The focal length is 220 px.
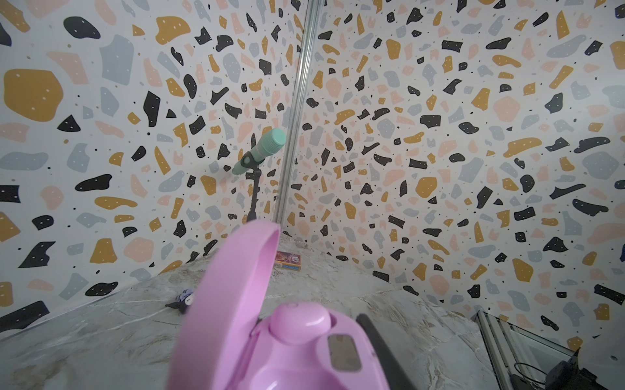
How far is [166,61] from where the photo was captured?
0.417 m

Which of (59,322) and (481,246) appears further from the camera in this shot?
(481,246)

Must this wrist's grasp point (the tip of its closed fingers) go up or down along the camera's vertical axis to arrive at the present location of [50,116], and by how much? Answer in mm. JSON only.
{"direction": "up", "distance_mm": 171}

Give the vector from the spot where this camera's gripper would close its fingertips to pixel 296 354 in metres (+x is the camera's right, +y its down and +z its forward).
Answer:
(-0.003, -0.010, -0.029)

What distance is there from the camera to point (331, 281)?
2.070ft

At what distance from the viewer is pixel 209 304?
2.38 inches

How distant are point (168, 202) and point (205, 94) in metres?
0.250

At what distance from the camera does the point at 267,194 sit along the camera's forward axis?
83.4 centimetres

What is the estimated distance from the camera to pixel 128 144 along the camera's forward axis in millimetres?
402

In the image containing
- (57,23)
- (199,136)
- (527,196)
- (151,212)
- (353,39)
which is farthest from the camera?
(353,39)

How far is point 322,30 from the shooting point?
2.425ft

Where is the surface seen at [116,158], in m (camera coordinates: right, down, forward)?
(-0.346, -0.081, 0.394)

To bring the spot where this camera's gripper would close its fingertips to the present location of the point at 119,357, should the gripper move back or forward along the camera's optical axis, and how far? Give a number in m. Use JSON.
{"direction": "forward", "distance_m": 0.234}

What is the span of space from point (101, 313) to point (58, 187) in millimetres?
213

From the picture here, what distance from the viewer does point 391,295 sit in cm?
62.8

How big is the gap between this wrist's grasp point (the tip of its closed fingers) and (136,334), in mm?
424

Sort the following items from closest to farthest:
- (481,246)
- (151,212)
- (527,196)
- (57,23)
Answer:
(57,23) < (151,212) < (527,196) < (481,246)

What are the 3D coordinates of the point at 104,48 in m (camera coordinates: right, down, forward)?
(-0.317, -0.229, 0.339)

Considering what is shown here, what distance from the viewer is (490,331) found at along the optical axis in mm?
576

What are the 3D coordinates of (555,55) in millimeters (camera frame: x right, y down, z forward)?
(587, -336, 519)

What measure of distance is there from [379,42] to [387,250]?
62.7cm

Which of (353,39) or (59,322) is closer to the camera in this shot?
(59,322)

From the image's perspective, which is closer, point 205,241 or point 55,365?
point 55,365

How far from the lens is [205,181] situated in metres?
0.574

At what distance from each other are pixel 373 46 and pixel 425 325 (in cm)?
77.0

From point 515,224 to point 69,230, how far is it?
99.7 cm

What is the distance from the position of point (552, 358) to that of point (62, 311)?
1065 millimetres
